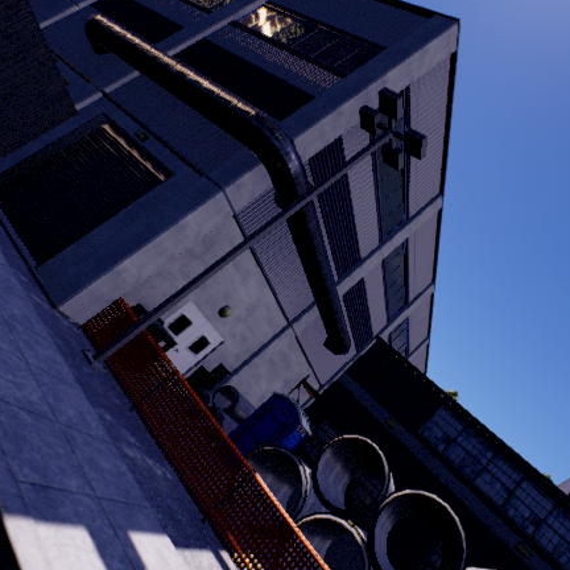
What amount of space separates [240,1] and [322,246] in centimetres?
1144

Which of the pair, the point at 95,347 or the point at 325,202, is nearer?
the point at 95,347

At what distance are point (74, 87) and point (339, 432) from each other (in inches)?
664

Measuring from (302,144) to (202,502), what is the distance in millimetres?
9713

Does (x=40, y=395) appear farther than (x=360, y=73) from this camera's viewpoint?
No

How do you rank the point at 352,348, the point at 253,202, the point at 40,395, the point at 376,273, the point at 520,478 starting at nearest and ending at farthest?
the point at 40,395 < the point at 253,202 < the point at 520,478 < the point at 376,273 < the point at 352,348

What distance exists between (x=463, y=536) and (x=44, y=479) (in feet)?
25.3

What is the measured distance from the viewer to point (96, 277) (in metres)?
11.2

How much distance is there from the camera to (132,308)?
38.8ft

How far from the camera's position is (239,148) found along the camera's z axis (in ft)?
42.9

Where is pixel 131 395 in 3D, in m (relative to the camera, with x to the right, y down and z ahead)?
(-3.66, 2.71, 10.80)

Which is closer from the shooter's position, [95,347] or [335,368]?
[95,347]

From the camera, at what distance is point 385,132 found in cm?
1205

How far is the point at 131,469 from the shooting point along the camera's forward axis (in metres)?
7.22

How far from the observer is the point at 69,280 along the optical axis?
1134 cm

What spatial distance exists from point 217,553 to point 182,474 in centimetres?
168

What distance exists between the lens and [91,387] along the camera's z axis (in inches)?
346

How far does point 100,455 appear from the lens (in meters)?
6.25

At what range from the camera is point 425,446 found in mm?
15642

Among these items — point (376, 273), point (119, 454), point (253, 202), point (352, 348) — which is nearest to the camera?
point (119, 454)

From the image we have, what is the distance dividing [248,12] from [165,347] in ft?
46.7

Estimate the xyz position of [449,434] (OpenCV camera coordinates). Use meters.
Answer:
(6.53, 5.91, 15.80)

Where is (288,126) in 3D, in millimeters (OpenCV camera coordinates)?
(189, -4720, 12792)
